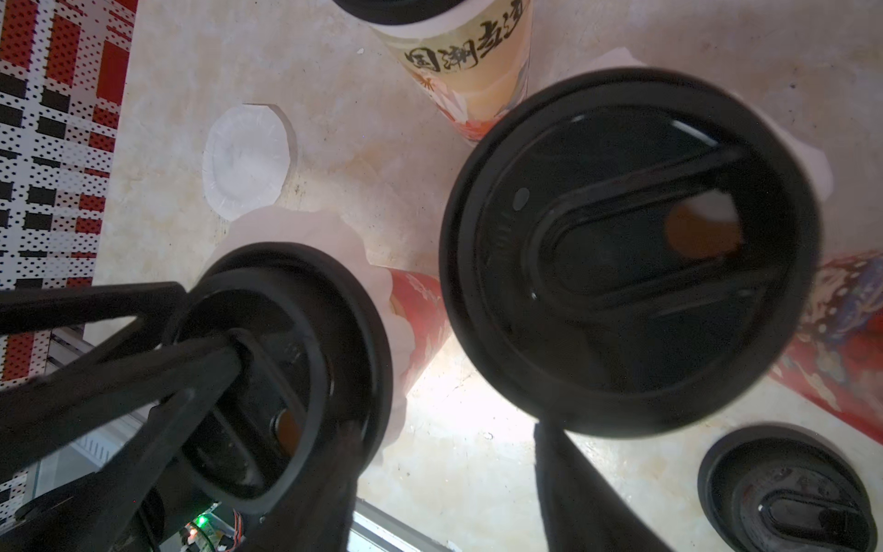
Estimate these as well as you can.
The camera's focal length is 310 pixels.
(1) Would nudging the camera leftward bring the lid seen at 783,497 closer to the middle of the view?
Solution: No.
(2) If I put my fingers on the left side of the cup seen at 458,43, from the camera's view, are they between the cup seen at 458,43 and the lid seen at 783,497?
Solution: No.
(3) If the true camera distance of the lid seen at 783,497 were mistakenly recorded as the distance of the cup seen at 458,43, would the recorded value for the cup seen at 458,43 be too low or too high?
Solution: Too high.
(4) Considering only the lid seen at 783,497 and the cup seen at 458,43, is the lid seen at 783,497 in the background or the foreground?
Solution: The background.
